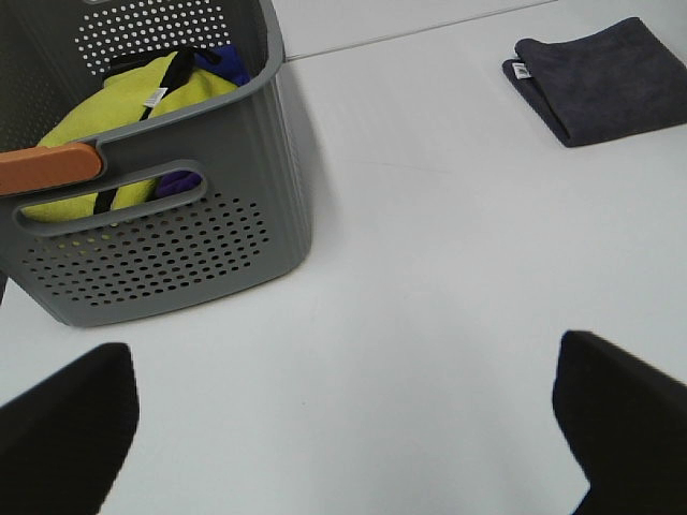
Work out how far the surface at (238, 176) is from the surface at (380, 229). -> 6.6 inches.
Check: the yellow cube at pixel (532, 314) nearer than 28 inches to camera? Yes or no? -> Not in frame.
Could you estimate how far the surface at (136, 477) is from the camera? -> 13.9 inches.
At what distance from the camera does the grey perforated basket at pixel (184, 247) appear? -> 14.8 inches.
